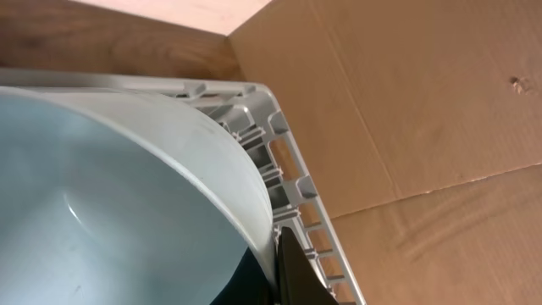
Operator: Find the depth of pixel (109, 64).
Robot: Approximately 306 millimetres.
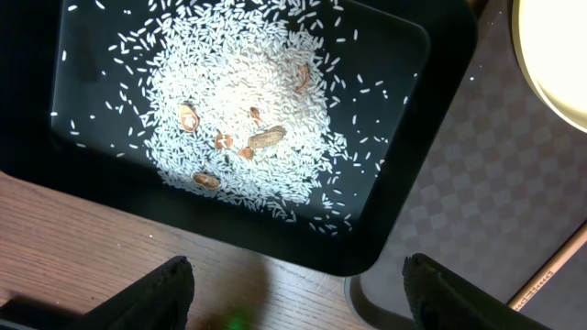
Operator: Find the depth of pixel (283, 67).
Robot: Approximately 205 millimetres.
